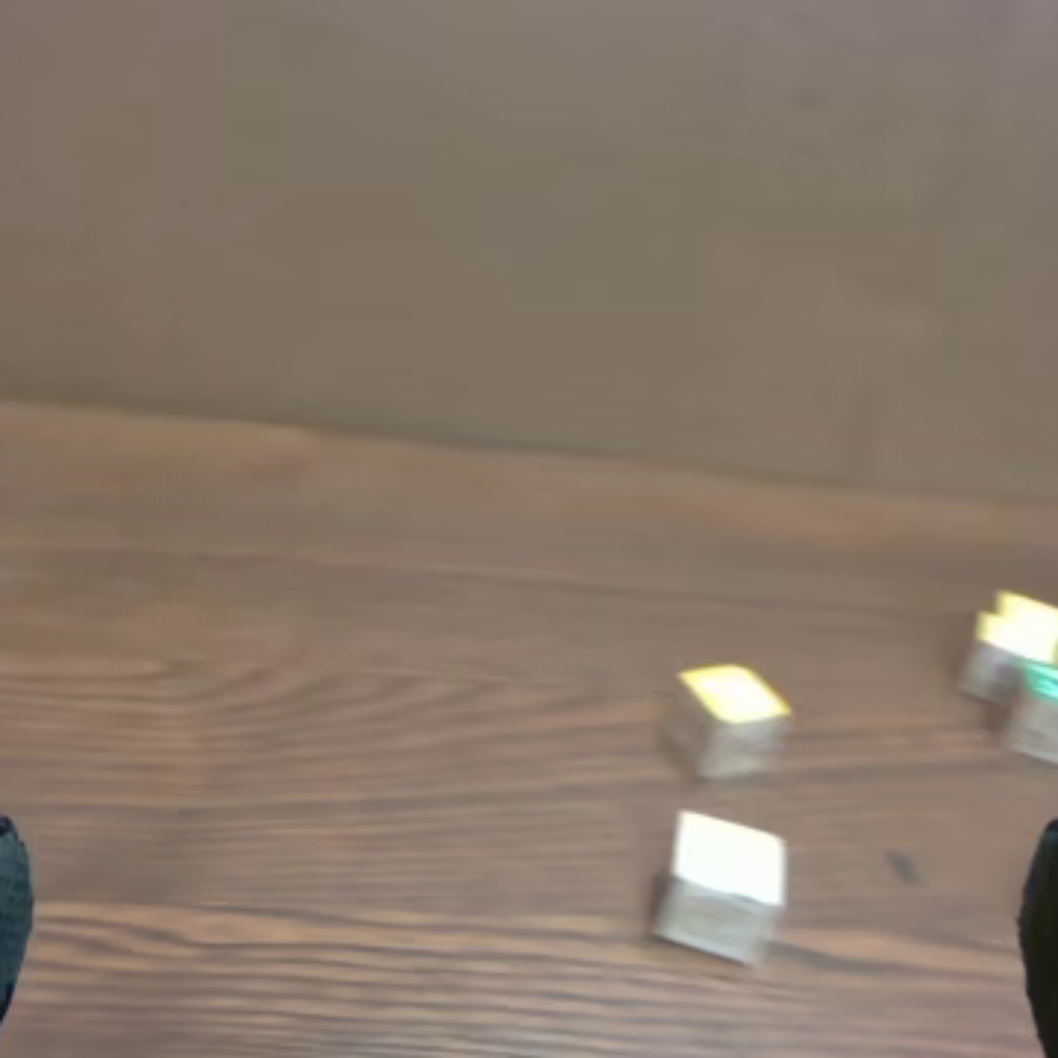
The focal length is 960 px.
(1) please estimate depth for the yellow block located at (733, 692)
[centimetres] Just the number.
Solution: 37.7
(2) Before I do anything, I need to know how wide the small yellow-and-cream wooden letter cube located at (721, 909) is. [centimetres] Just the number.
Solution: 3.4
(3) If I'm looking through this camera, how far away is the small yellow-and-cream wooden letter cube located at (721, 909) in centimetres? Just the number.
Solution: 29.3
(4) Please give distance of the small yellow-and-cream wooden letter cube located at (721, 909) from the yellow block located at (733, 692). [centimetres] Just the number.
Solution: 10.1
